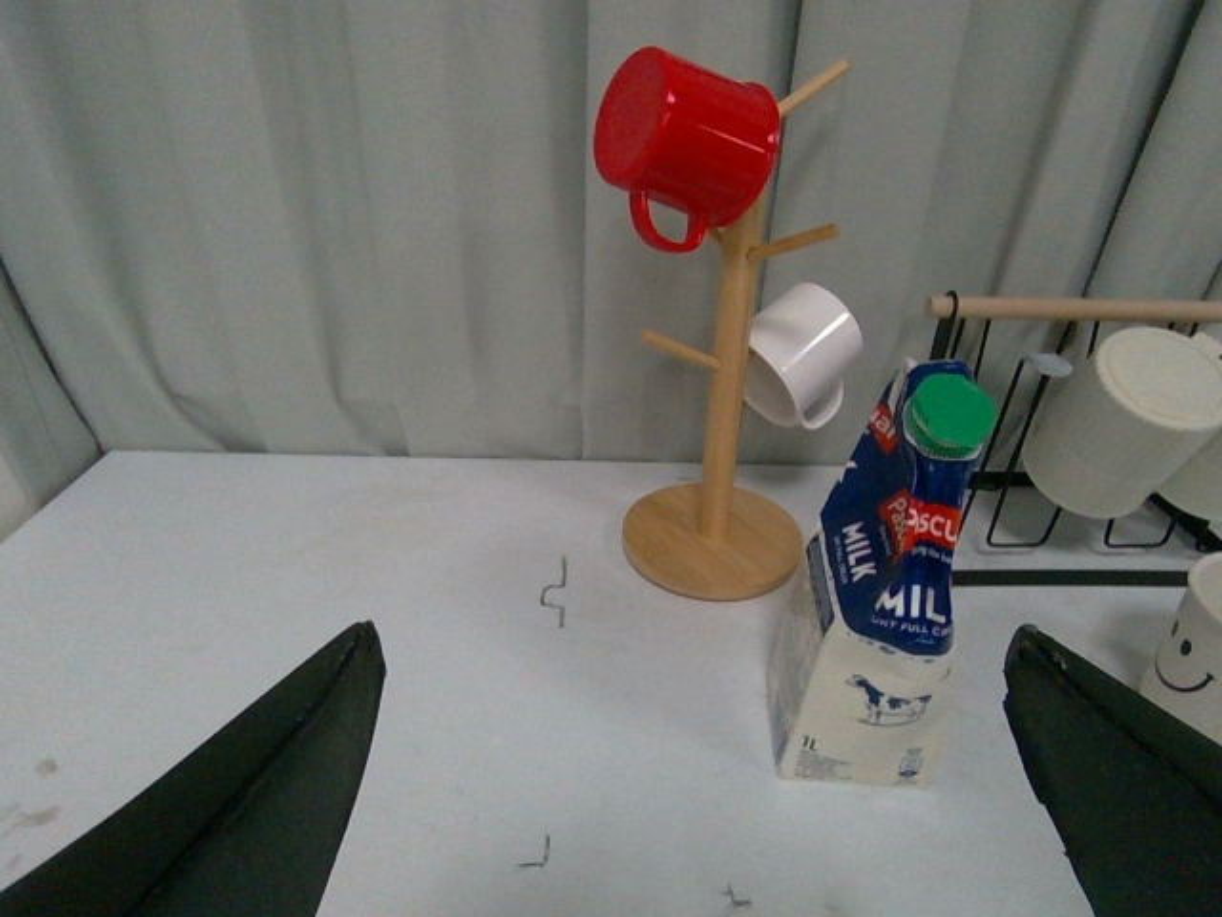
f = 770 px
Prompt: Width of the cup at pixel (684, 134) please. In millimeters, please.
Response: 87 mm

Prompt: please estimate depth for the cup at pixel (684, 134)
In millimeters, please.
Response: 348 mm

